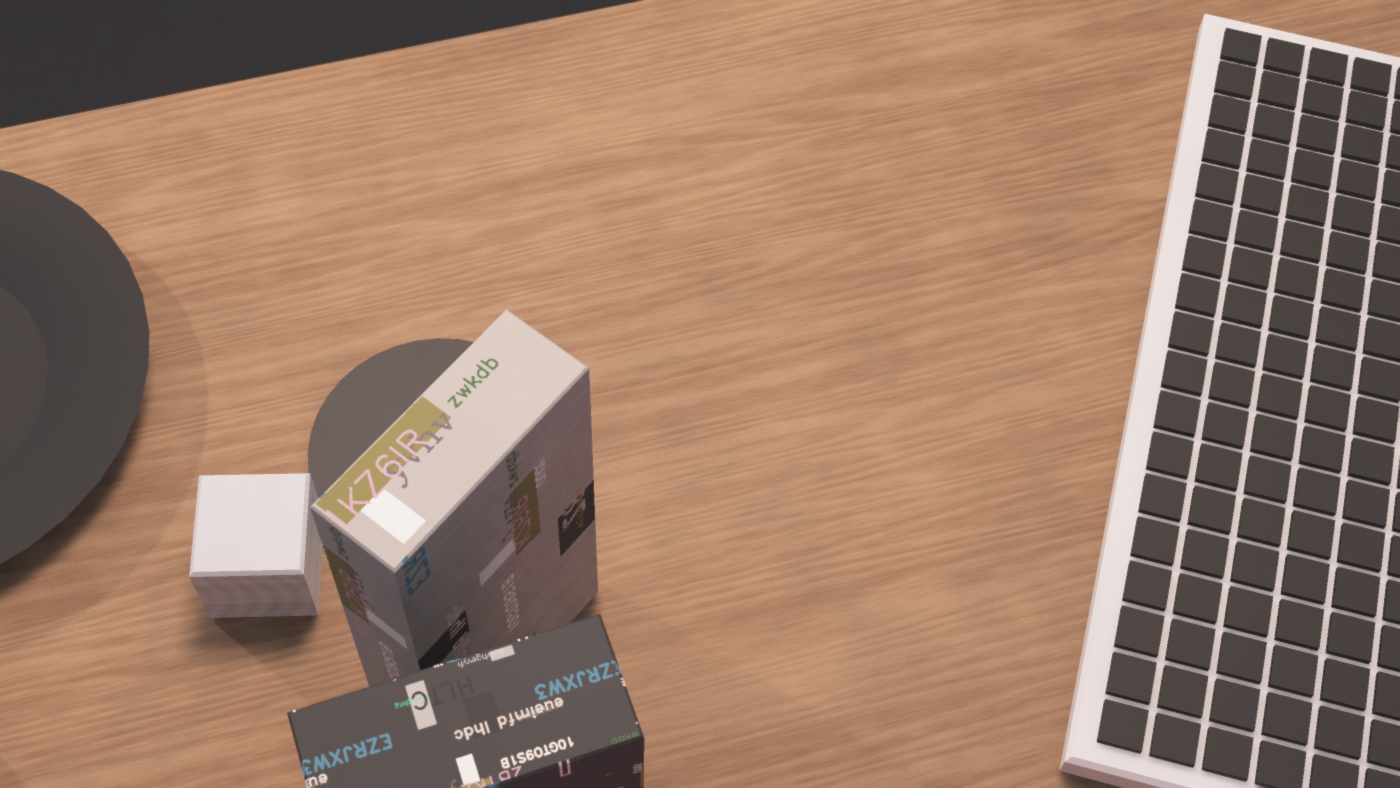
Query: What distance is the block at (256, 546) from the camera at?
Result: Its depth is about 705 mm.
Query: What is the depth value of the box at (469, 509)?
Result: The depth is 581 mm.
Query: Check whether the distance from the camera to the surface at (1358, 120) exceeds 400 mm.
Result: Yep
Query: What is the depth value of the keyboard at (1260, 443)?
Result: About 764 mm.
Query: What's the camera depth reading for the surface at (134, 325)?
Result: It's 776 mm away.
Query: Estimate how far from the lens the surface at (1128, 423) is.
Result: Somewhere near 773 mm.
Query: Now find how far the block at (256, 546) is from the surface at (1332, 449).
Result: Somewhere around 410 mm.
